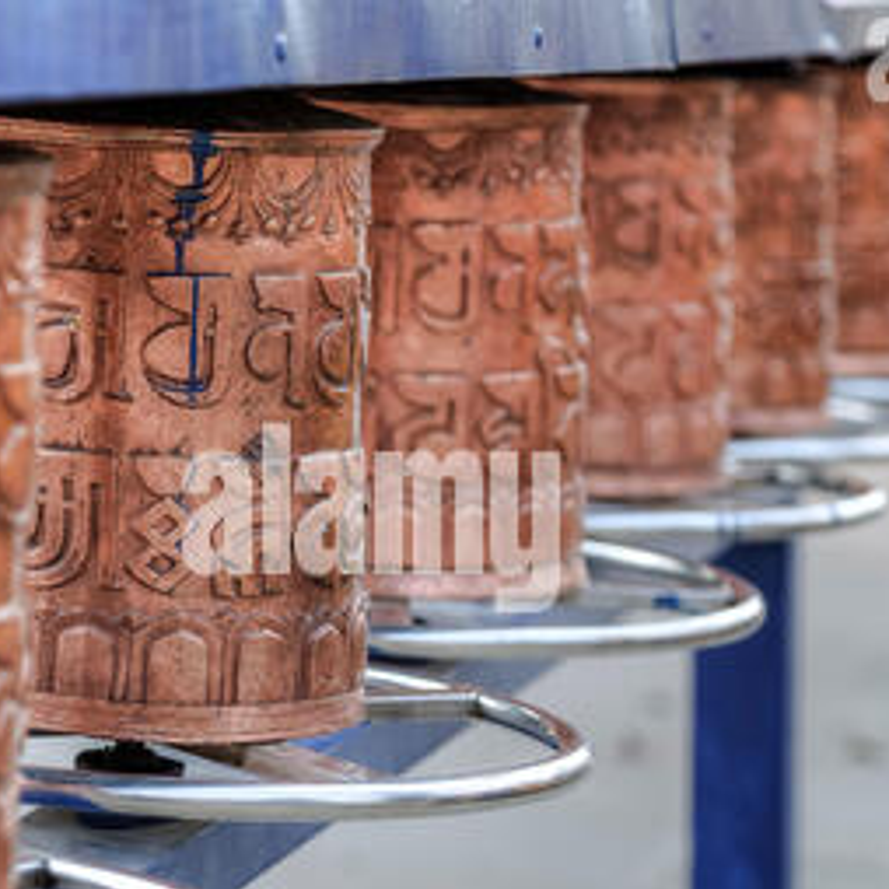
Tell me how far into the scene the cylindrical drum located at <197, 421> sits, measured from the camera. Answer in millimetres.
approx. 2829 mm
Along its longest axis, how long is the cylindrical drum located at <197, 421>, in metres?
approx. 0.397 m
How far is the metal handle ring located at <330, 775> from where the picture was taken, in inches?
approx. 113.8 in
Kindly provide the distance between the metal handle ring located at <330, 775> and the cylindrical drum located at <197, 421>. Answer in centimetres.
approx. 24.4 cm
